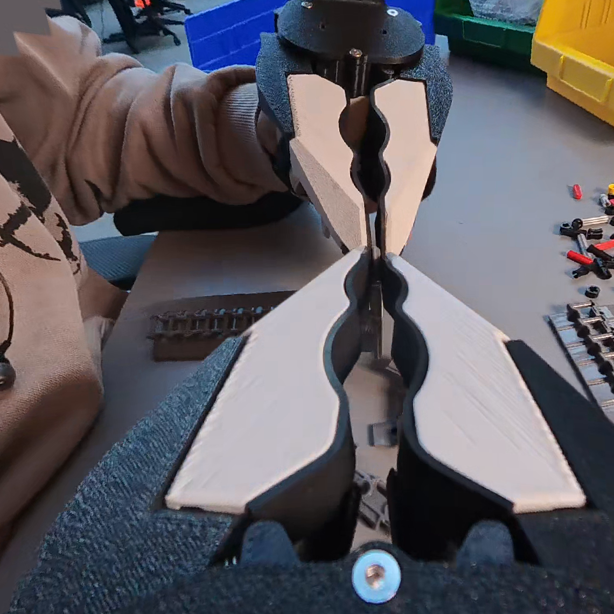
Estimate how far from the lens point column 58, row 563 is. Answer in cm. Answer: Approximately 6.4 centimeters.
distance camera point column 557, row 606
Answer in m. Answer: Depth: 0.046 meters.
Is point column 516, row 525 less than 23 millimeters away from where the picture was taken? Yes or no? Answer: no
